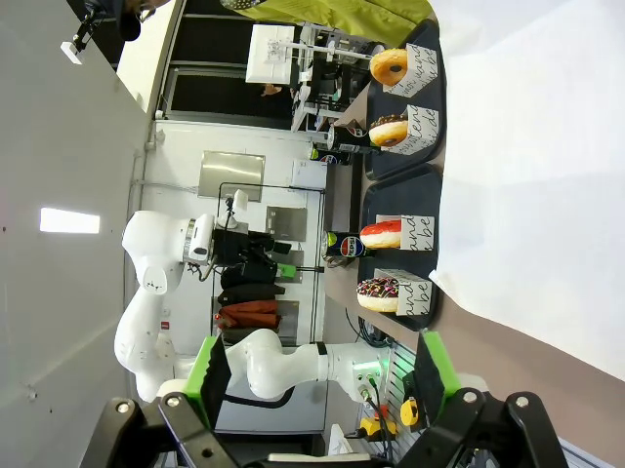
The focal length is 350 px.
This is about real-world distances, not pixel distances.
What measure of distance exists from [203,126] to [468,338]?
4.234 m

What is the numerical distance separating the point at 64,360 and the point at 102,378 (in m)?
0.762

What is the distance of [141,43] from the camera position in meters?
3.435

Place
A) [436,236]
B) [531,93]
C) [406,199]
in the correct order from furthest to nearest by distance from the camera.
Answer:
[406,199] → [436,236] → [531,93]

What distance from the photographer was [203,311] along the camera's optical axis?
4096mm

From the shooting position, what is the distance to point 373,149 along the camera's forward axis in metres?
0.772

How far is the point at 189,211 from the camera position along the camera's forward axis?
405.1cm

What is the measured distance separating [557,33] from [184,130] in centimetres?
432.8

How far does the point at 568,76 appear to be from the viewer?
24.2 centimetres

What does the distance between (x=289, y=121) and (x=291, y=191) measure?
0.921 m

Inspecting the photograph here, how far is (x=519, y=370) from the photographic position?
12.40 inches

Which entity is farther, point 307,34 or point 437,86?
point 307,34

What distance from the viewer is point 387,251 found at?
69.1 centimetres

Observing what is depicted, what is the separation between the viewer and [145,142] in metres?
3.713

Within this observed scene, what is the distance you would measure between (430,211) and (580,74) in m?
0.329

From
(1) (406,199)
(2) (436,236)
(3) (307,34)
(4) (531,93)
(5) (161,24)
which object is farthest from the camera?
(5) (161,24)

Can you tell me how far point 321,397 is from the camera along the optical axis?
14.416 ft

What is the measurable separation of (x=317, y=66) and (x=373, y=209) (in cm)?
201.4

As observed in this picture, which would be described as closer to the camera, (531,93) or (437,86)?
(531,93)

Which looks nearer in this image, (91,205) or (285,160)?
(91,205)

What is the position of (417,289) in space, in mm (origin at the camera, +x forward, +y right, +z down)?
(504, 154, 71)

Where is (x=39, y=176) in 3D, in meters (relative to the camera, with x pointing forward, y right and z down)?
(1.855, -1.852, -0.434)

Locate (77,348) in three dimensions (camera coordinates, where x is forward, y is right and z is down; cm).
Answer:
(244.4, -200.7, 91.9)
